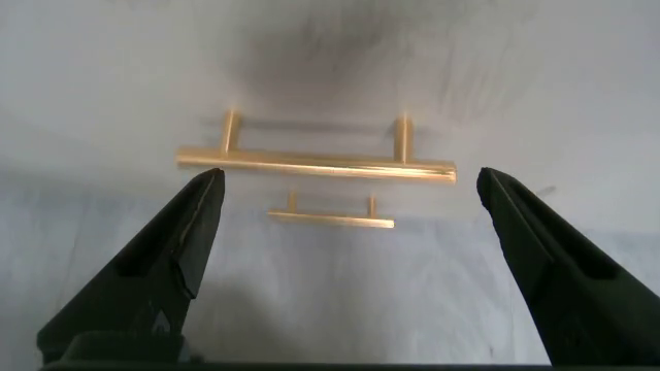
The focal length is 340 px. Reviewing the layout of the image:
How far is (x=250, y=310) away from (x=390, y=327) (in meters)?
0.218

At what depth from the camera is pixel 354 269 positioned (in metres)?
0.530

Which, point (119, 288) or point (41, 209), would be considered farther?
point (41, 209)

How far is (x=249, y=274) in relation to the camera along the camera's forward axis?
545 mm

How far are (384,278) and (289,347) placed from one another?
180 mm

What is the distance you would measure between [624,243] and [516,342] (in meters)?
0.225

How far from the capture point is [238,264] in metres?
0.551

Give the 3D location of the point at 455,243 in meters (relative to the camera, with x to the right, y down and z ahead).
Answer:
(0.198, 0.092, 0.529)

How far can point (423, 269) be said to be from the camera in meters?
0.522

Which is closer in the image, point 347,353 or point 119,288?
point 119,288

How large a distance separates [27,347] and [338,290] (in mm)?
524

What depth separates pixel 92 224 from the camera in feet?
1.916

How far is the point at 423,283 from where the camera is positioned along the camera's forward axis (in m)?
0.515

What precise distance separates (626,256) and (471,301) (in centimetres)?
24.1

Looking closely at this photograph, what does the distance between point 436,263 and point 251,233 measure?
0.302m

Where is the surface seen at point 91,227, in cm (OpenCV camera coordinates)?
(-41.3, 7.3, 58.3)

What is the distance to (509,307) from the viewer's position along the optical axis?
0.497 metres

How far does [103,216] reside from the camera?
585mm

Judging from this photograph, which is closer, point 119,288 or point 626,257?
point 119,288

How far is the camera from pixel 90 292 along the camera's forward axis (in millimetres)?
72

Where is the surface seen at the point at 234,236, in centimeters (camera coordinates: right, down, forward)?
(-15.7, 8.6, 56.2)
